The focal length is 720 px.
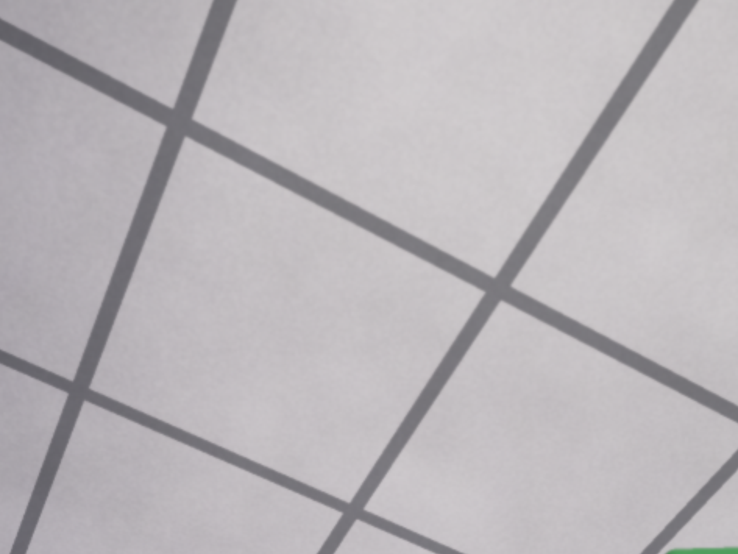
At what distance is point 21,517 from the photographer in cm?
14.6

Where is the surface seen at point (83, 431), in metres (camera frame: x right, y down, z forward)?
(-0.051, 0.028, 0.135)

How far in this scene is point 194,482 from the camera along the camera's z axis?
5.40 inches

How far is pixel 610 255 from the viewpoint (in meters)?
0.108

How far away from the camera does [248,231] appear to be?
0.375ft

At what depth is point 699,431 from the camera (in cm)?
11.8

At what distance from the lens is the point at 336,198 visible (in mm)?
110

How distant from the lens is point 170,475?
0.450 feet

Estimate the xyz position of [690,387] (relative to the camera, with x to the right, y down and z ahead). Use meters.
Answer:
(0.053, 0.018, 0.115)

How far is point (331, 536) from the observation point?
0.139 m

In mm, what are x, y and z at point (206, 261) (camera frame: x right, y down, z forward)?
(-25, -2, 117)

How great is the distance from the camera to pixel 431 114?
10.3 cm
